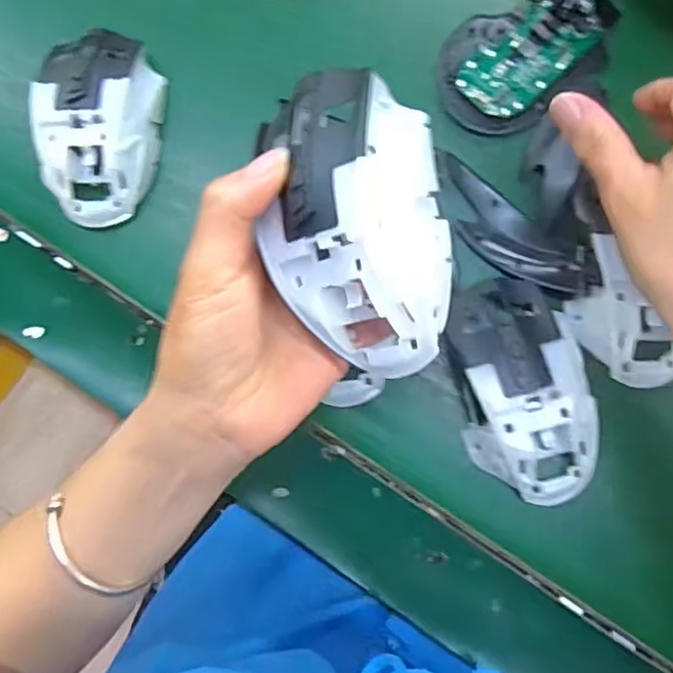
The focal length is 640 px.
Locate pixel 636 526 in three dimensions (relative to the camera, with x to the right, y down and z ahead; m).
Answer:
(0.161, 0.101, 0.351)

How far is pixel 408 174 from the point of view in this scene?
0.734 ft

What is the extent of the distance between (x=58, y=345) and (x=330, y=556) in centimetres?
19.1

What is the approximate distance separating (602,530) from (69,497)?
0.890ft

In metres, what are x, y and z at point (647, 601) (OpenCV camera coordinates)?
(0.163, 0.138, 0.345)

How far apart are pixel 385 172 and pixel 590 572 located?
0.26 metres

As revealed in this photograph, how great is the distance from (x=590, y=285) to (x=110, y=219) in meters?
0.27

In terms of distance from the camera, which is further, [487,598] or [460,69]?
[460,69]

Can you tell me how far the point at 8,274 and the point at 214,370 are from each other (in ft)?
0.66

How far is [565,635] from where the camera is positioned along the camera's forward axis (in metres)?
0.34

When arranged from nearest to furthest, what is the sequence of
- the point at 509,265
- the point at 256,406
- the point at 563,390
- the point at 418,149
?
1. the point at 418,149
2. the point at 256,406
3. the point at 563,390
4. the point at 509,265

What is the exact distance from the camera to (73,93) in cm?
34.5

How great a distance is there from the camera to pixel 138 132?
35.7 centimetres

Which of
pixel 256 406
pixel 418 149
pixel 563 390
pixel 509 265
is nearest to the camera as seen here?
pixel 418 149

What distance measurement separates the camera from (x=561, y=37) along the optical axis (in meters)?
0.36

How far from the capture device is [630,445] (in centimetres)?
35.4

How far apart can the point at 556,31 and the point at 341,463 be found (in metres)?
0.28

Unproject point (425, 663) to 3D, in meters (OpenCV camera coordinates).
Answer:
(0.056, 0.204, 0.420)

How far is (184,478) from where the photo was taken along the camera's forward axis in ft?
0.87

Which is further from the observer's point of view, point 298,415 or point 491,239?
point 491,239

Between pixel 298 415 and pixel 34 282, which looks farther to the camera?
pixel 34 282

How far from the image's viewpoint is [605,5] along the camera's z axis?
1.197 ft

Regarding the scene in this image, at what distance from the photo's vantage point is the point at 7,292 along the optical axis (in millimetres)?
372
